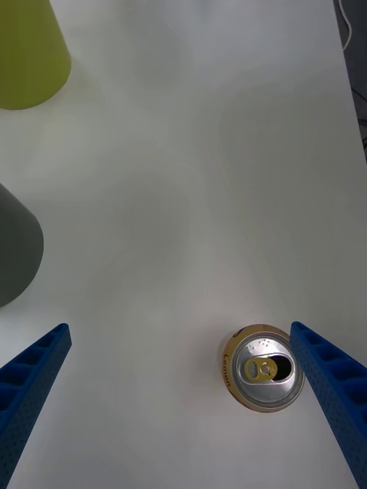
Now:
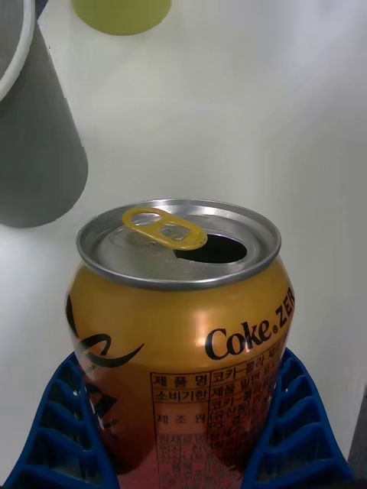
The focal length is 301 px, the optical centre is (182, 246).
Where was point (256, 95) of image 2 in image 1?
[173, 103]
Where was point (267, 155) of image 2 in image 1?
[203, 149]
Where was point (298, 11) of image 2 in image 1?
[184, 22]
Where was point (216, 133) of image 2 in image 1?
[149, 149]
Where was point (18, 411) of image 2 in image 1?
out of view
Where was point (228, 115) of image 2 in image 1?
[155, 129]
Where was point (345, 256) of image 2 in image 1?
[319, 209]
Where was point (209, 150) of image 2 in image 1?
[148, 166]
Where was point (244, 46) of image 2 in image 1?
[147, 68]
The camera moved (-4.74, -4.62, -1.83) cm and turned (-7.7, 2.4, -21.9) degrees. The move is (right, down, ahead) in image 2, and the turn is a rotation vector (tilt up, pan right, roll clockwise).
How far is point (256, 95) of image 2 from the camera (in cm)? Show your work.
Same point in image 1: (173, 103)
Lens distortion: small
With the camera's turn undone = (173, 103) rotated by (7.7, -2.4, 21.9) degrees = (226, 56)
Parallax in y = 56 − 95 = -39 px
Pixels from centre = 56 − 246 = -190 px
Depth = (focal length × move down − pixels from centre × move ahead) / parallax = (301 × (-4.62) − (-190) × (-1.83)) / (-39) = (-1390.62 − 347.7) / (-39) = -1738.32 / (-39) = 44.6 cm
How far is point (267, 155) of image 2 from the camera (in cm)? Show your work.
Same point in image 1: (203, 149)
Lens distortion: small
With the camera's turn undone = (203, 149) rotated by (7.7, -2.4, 21.9) degrees = (236, 117)
Parallax in y = 117 − 155 = -38 px
Pixels from centre = 117 − 246 = -129 px
Depth = (focal length × move down − pixels from centre × move ahead) / parallax = (301 × (-4.62) − (-129) × (-1.83)) / (-38) = (-1390.62 − 236.07) / (-38) = -1626.69 / (-38) = 42.8 cm
